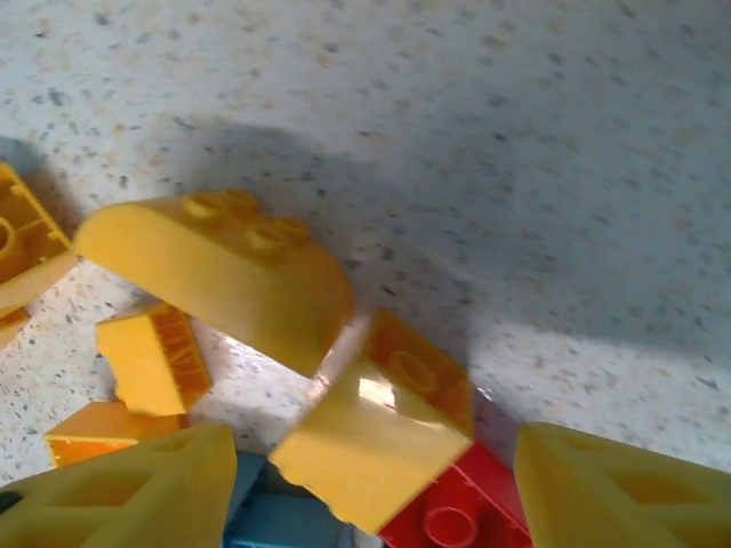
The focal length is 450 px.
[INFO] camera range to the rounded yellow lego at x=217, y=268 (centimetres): 9.6
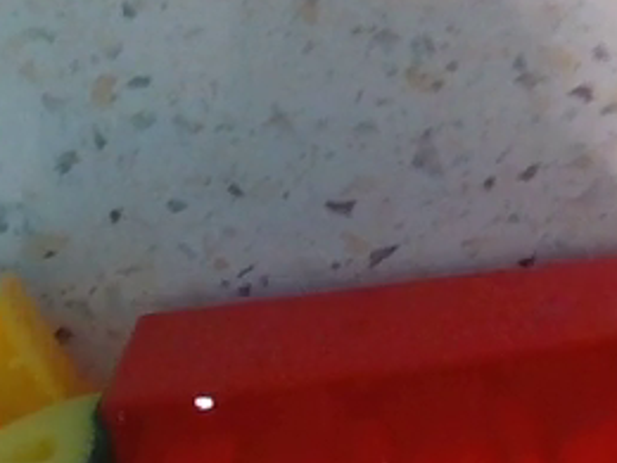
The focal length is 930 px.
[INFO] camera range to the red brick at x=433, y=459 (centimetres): 8.7
